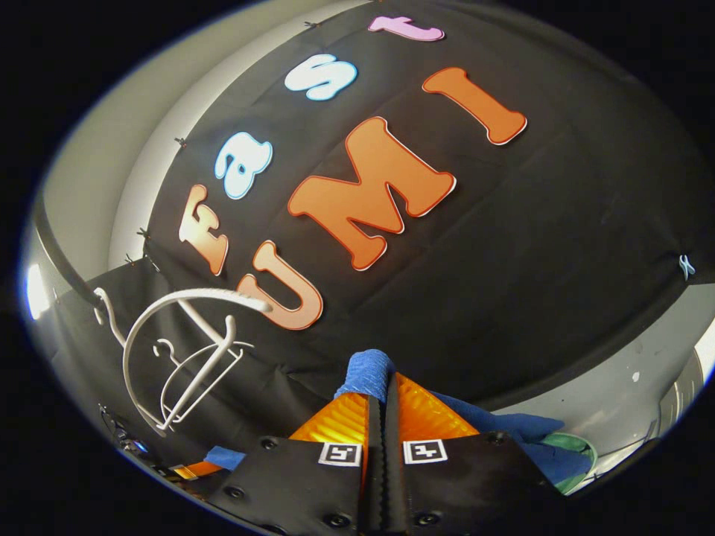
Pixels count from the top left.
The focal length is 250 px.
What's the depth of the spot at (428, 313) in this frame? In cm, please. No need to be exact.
About 69 cm
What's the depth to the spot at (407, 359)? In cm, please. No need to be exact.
About 76 cm
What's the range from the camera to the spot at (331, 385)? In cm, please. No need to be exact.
About 80 cm
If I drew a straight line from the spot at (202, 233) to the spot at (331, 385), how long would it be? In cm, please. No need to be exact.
About 84 cm
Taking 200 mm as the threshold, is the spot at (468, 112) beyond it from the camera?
Yes
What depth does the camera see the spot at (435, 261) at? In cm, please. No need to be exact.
About 63 cm
